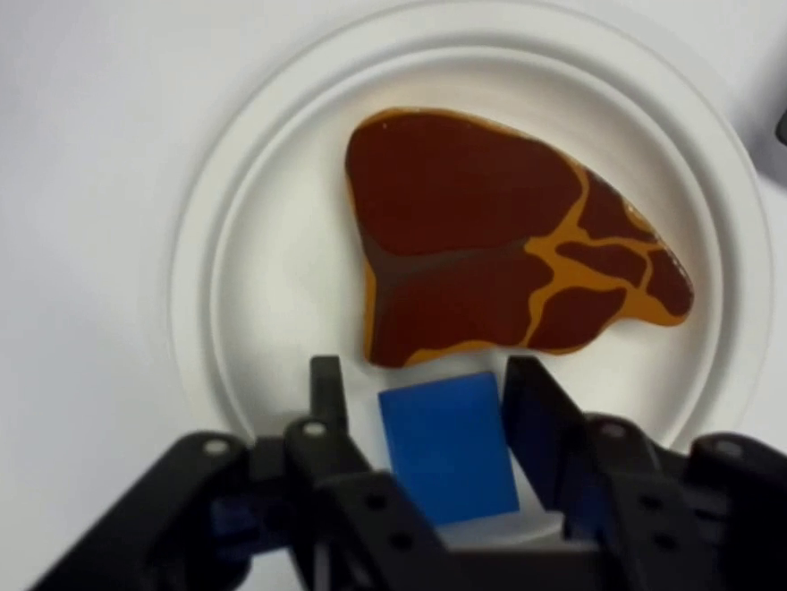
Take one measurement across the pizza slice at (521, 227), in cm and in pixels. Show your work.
Actual size ~ 7.5 cm
Edge pixels: (361, 242), (642, 217)
Apparent size = sqrt((642 - 361)**2 + (242 - 217)**2) = 282 px
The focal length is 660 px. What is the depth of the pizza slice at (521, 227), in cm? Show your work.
Distance = focal length * actual size / apparent size = 660 * 7.5 / 282 = 17.6 cm
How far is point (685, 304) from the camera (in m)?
0.18
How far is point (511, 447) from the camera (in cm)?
16.4
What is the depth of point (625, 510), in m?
0.10
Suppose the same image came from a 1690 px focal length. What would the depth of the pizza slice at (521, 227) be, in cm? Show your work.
Distance = focal length * actual size / apparent size = 1690 * 7.5 / 282 = 44.9 cm
